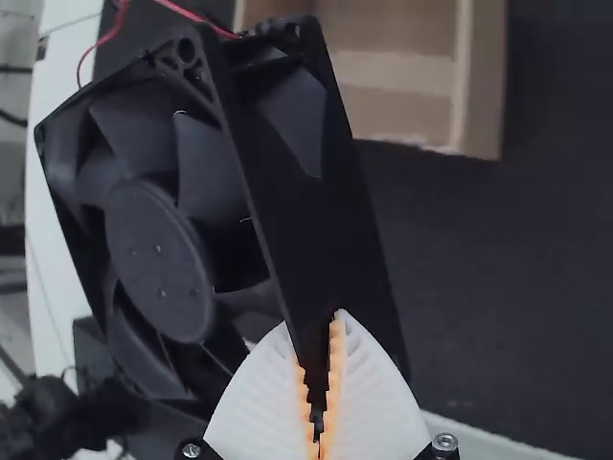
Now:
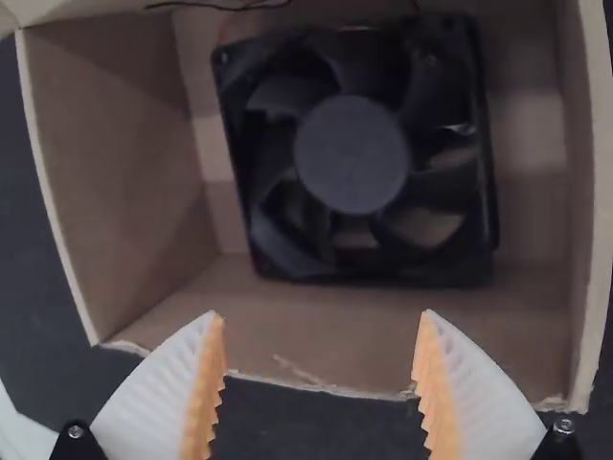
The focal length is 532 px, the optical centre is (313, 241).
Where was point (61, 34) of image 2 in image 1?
out of view
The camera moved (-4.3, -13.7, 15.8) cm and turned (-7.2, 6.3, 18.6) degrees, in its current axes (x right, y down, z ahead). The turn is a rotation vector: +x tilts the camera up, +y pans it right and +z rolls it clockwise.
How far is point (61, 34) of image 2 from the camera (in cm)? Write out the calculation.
Same point in image 1: out of view, so can't triangulate
Depth by eye ≈ 15.3 cm
